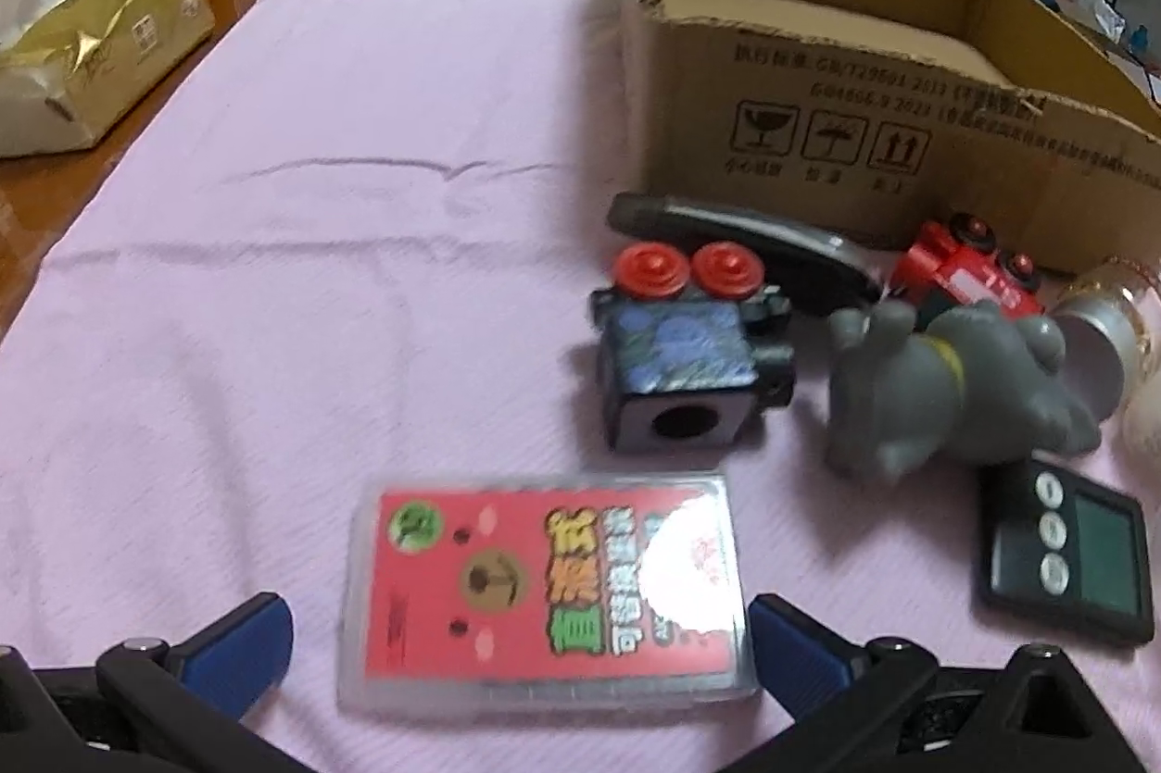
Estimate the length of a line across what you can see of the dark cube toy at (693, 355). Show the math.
Real size ≈ 4.0 cm
Edges: (690, 290), (698, 447)
Size in pixels = √((698 − 690)² + (447 − 290)²) = 157 px
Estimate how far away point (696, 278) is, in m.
0.17
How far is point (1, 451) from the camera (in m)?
0.17
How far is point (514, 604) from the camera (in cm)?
14.2
